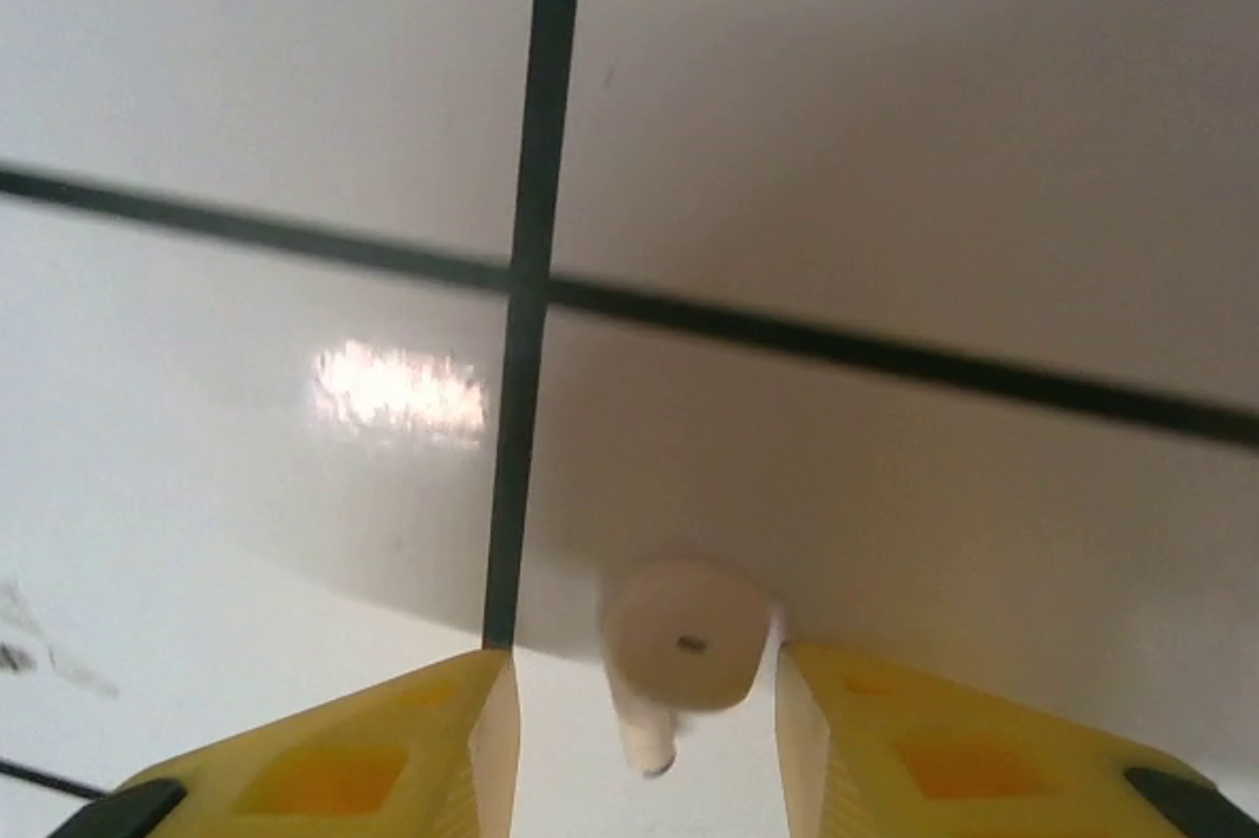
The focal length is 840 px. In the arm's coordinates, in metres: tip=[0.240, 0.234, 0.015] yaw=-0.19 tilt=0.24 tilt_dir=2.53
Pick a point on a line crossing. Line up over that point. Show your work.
Line crossing: at (529, 291)
Where the gripper would land: (644, 691)
Offset right in the image ≈ -0.012 m
Offset up in the image ≈ 0.045 m
Image right, in the arm's axes = (cos(yaw), sin(yaw)) = (cos(-0.19), sin(-0.19)) = (0.982, -0.189)
Image up, in the arm's axes = (-sin(yaw), cos(yaw)) = (0.189, 0.982)
Move = offset right · image right + offset up · image up = -0.012 · (0.982, -0.189) + 0.045 · (0.189, 0.982) = (-0.003, 0.046) m
Goal = tip + move = (0.240, 0.234) + (-0.003, 0.046) = (0.237, 0.280) m
Length of the move = √((-0.003)² + 0.046²) = 0.046 m
Already lined up (within 0.02 m)? 0.046 ≥ 0.02, so no
